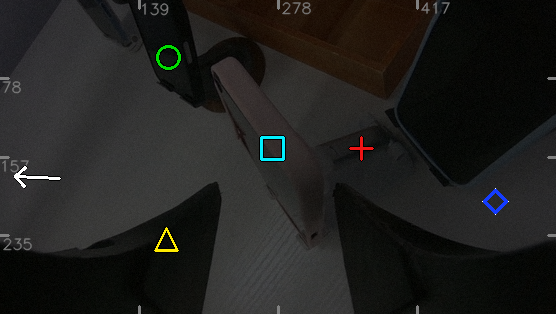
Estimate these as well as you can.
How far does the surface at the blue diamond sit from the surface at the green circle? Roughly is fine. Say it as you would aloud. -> twenty-nine centimetres
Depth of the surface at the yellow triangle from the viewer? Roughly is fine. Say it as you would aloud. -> eight centimetres
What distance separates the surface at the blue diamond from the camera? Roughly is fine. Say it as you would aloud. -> twenty-one centimetres
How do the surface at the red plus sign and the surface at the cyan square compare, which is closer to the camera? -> the surface at the cyan square
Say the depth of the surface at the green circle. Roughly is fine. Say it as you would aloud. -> twenty-six centimetres
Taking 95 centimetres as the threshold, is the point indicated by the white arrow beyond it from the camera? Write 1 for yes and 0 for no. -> 0
